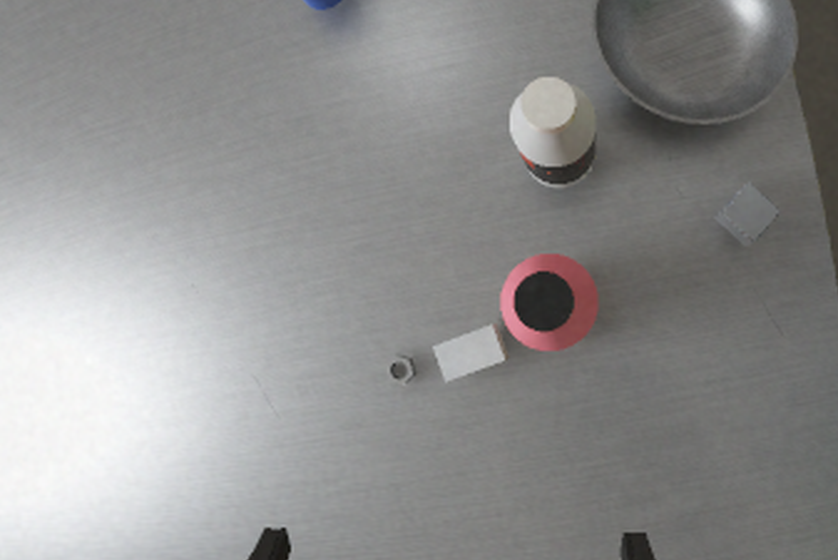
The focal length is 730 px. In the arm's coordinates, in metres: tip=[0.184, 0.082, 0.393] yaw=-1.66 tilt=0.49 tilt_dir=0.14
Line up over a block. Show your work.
Block: pixel (471, 352)
Going straight down, the gripper lands at: (557, 368)
Gap right in the picture ≈ -0.059 m
Gap up in the picture ≈ 0.013 m
Picture right, in the arm's axes = (cos(yaw), sin(yaw)) = (cos(-1.66), sin(-1.66)) = (-0.089, -0.996)
Picture up, in the arm's axes = (-sin(yaw), cos(yaw)) = (0.996, -0.089)
Move = gap right × picture right + gap up × picture up = -0.059 × (-0.089, -0.996) + 0.013 × (0.996, -0.089) = (0.018, 0.058) m
New position = tip + move = (0.184, 0.082) + (0.018, 0.058) = (0.202, 0.140) m
Distance to move = √(0.018² + 0.058²) = 0.061 m
Lined up already (within 0.02 m)? 0.061 ≥ 0.02, so no
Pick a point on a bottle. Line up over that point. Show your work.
Bottle: pixel (550, 302)
Going straight down, the gripper lands at: (557, 368)
Gap right in the picture ≈ 0.004 m
Gap up in the picture ≈ 0.046 m
Picture right, in the arm's axes = (cos(yaw), sin(yaw)) = (cos(-1.66), sin(-1.66)) = (-0.089, -0.996)
Picture up, in the arm's axes = (-sin(yaw), cos(yaw)) = (0.996, -0.089)
Move = gap right × picture right + gap up × picture up = 0.004 × (-0.089, -0.996) + 0.046 × (0.996, -0.089) = (0.045, -0.008) m
New position = tip + move = (0.184, 0.082) + (0.045, -0.008) = (0.229, 0.074) m
Distance to move = √(0.045² + (-0.008)²) = 0.046 m
Lined up already (within 0.02 m)? 0.046 ≥ 0.02, so no
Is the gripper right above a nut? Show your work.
Nut: pixel (391, 369)
Going straight down, the gripper lands at: (557, 368)
Gap right in the picture ≈ -0.120 m
Gap up in the picture ≈ -0.002 m
Picture right, in the arm's axes = (cos(yaw), sin(yaw)) = (cos(-1.66), sin(-1.66)) = (-0.089, -0.996)
Picture up, in the arm's axes = (-sin(yaw), cos(yaw)) = (0.996, -0.089)
Move = gap right × picture right + gap up × picture up = -0.120 × (-0.089, -0.996) + (-0.002) × (0.996, -0.089) = (0.009, 0.120) m
New position = tip + move = (0.184, 0.082) + (0.009, 0.120) = (0.193, 0.202) m
Distance to move = √(0.009² + 0.120²) = 0.120 m
Lined up (within 0.02 m)? 0.120 ≥ 0.02, so no
